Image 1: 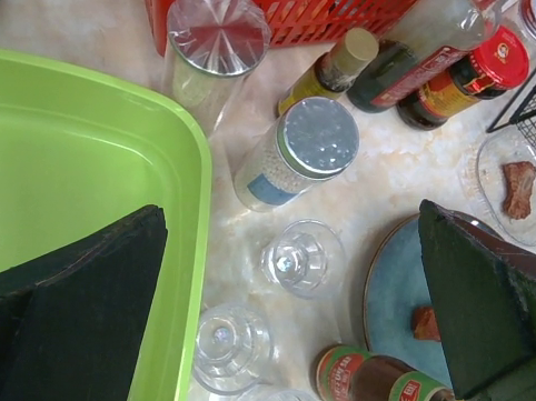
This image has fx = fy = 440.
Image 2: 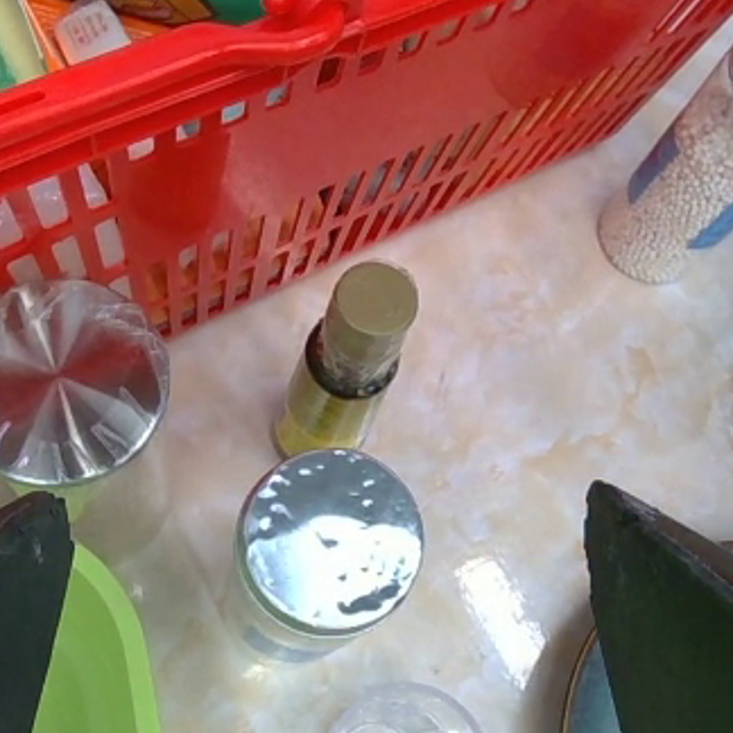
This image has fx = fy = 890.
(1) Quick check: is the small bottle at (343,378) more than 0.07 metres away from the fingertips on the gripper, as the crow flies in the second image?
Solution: Yes.
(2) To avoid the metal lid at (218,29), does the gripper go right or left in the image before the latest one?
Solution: Right.
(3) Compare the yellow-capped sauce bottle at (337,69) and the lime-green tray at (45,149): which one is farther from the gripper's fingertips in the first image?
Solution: The lime-green tray.
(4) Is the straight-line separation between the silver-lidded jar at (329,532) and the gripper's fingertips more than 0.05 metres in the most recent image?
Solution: Yes.
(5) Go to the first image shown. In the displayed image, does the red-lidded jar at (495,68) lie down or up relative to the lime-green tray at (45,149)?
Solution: Up.
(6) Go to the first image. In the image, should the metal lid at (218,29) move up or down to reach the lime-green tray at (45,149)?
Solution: Down.
